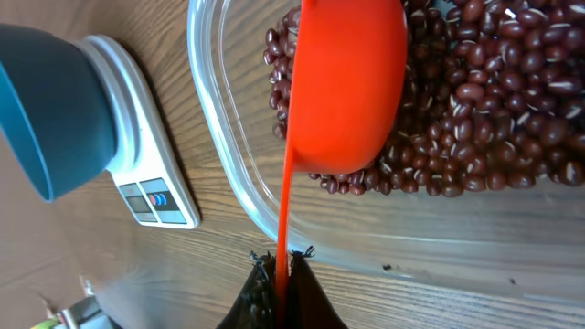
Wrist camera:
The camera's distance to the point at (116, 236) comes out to fifty-five centimetres.
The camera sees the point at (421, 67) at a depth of eleven centimetres.
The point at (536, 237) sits thirteen centimetres from the camera.
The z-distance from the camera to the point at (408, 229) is sixteen centimetres.
